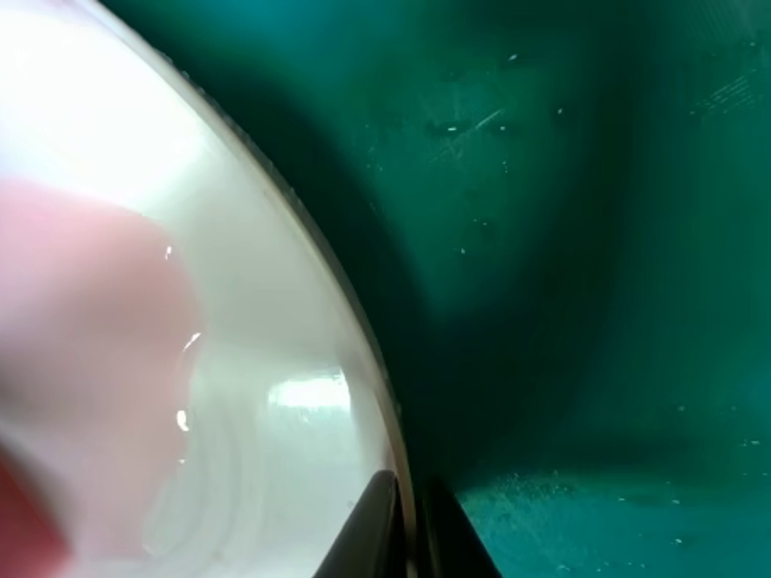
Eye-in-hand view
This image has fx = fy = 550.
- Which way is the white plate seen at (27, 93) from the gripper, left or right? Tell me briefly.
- I'm going with left.
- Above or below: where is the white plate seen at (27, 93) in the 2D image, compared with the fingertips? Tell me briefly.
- The white plate seen at (27, 93) appears above the fingertips in the 2D image.
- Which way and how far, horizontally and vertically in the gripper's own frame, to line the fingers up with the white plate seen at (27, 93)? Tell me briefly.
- Go 60 mm left and 65 mm up.
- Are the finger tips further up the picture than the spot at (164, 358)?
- No.
